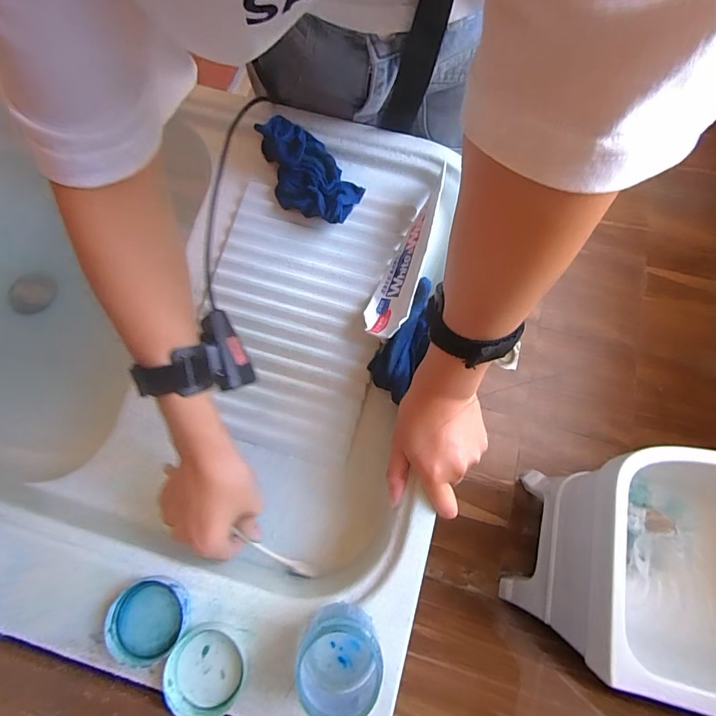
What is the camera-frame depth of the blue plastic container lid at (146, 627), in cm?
29.7
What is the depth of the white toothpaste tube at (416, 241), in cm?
41.7
